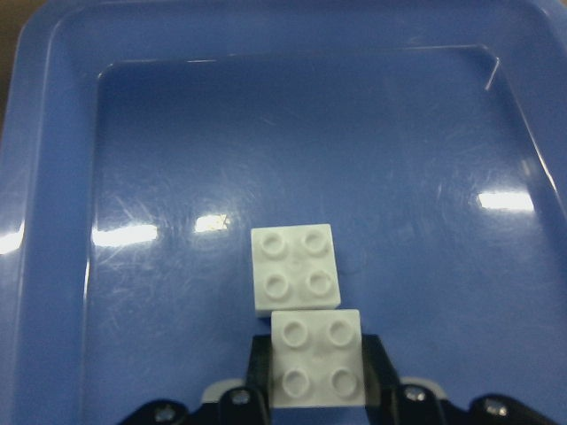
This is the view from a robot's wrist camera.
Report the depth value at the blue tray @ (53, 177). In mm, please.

Approx. 164 millimeters

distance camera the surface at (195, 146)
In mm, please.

Approx. 195 millimeters

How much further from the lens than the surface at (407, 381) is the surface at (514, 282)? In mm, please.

Approx. 24 millimeters

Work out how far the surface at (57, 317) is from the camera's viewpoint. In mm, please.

Approx. 151 millimeters

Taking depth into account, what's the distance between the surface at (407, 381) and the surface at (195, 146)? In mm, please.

Approx. 137 millimeters

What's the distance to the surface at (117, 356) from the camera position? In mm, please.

Approx. 156 millimeters

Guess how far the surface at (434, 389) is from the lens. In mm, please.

Approx. 155 millimeters

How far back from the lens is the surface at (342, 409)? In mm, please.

Approx. 154 millimeters

